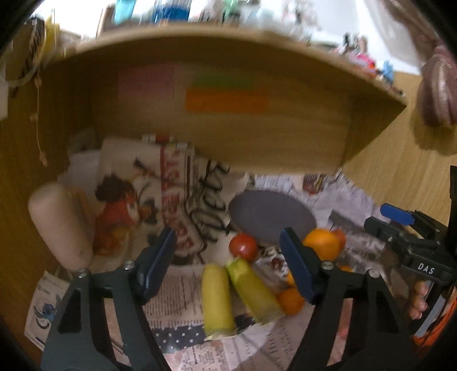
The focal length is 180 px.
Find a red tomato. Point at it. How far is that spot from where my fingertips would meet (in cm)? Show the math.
Where the fingertips would meet: at (228, 229), depth ~ 13.1 cm
Red tomato: at (243, 247), depth ~ 25.6 cm
Forward = object depth - fingertip depth = 25.6 - 13.1 = 12.5 cm
Right of the fingertips ~ 2.3 cm
Down from the fingertips ~ 6.2 cm
Total distance = sqrt(forward**2 + right**2 + down**2) = sqrt(12.5**2 + 2.3**2 + 6.2**2) = 14.1 cm
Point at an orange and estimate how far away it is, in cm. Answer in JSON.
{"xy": [321, 245], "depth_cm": 23.1}
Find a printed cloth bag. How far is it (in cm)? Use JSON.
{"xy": [160, 200], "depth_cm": 33.2}
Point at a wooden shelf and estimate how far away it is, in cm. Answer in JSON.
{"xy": [228, 120], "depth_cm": 41.6}
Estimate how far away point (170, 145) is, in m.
0.38
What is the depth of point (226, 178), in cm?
41.8
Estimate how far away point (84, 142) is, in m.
0.30
